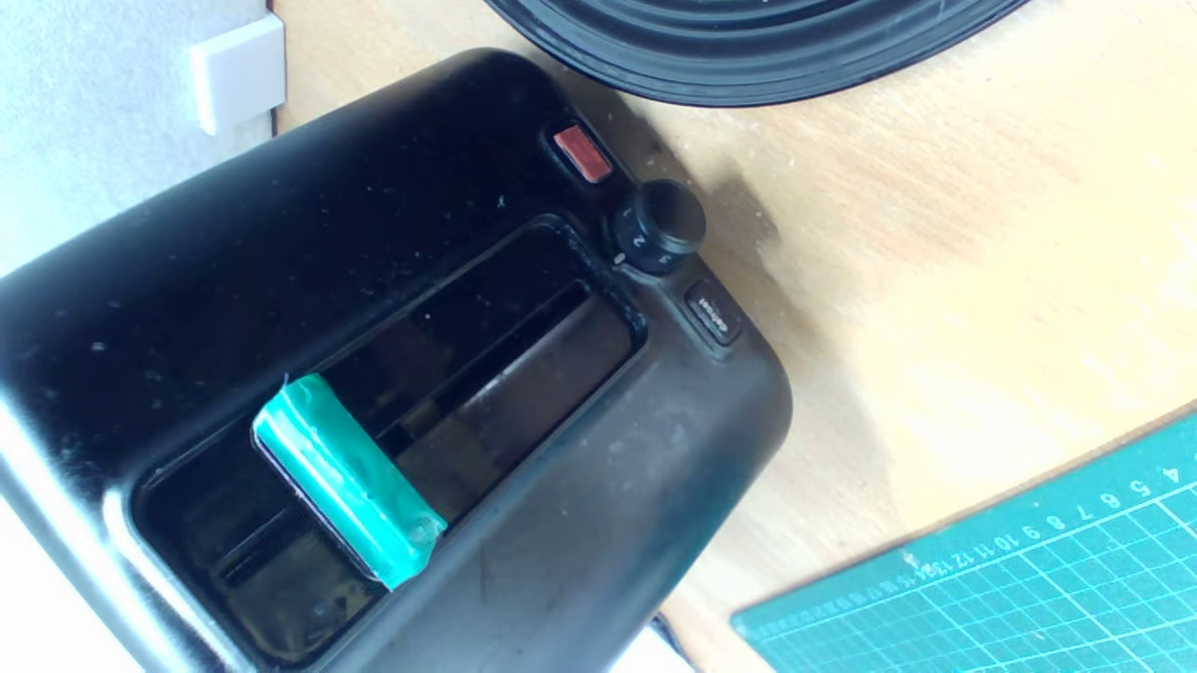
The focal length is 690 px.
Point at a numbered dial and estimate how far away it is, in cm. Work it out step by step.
Pixel: (658, 227)
Edges: (633, 193), (684, 258)
Size in the image = sqrt((684 - 633)**2 + (258 - 193)**2) = 83 px
Physical size ~ 3.3 cm
Depth = focal length * physical size / size in the image = 690 * 3.3 / 83 = 27.4 cm
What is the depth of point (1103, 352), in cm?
24.9
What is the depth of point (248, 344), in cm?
19.7
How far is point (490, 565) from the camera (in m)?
0.210
